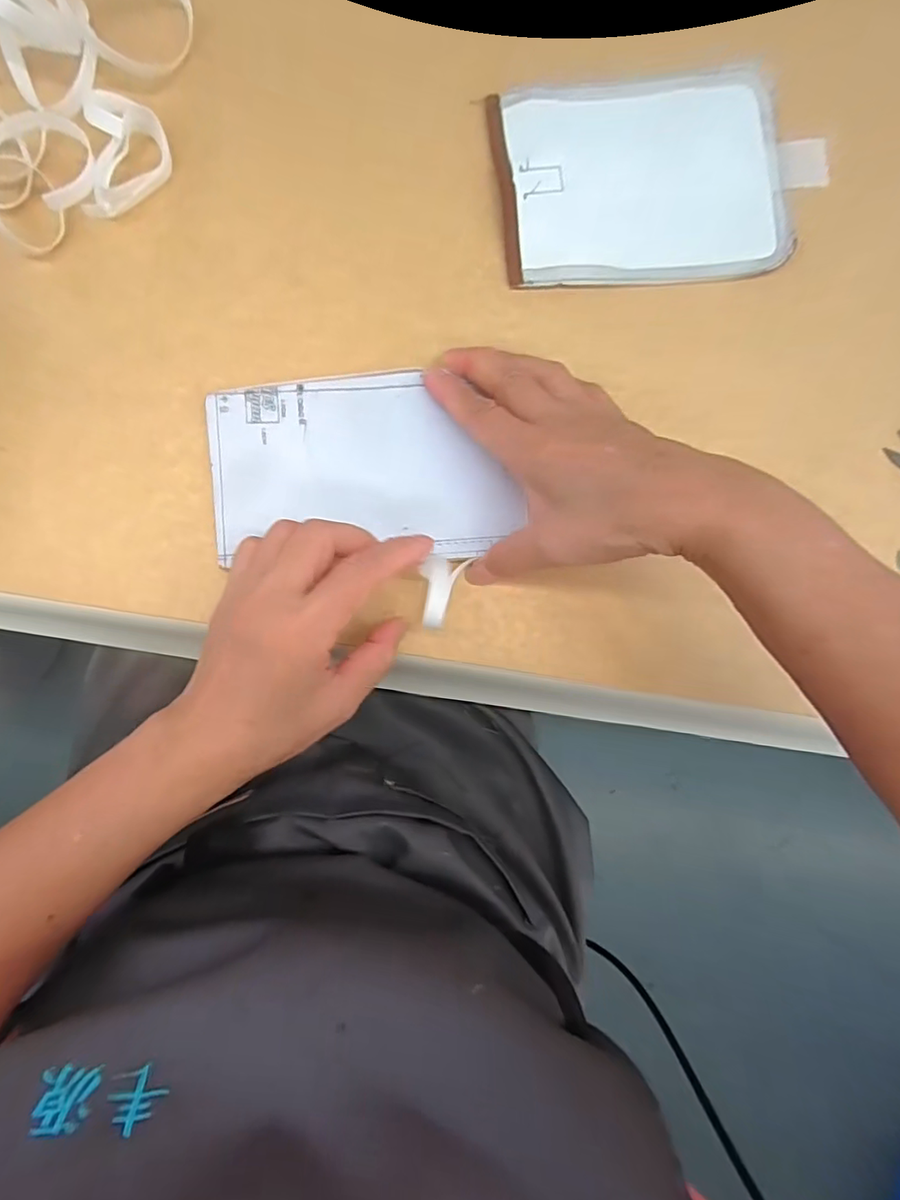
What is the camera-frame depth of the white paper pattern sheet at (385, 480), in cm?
31.7
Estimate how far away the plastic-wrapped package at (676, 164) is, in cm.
34.3
